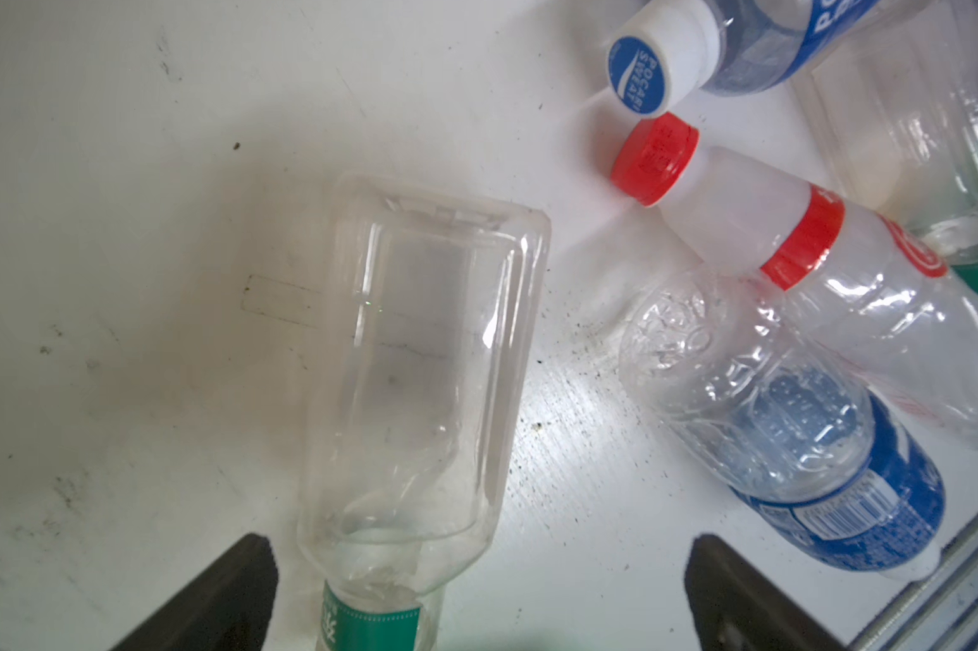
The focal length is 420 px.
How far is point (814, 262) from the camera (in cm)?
15.0
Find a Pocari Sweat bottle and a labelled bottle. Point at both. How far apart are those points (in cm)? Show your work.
Pocari Sweat bottle: at (751, 4), depth ≈ 12.9 cm
Labelled bottle: at (760, 402), depth ≈ 13.6 cm
Offset in the image plane ≈ 11.5 cm
Depth offset = 13.6 − 12.9 = 0.7 cm
Distance = √(offset in the image plane² + depth offset²) = √(11.5² + 0.7²) = 11.5 cm
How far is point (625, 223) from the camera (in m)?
0.176
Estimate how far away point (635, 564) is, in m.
0.196
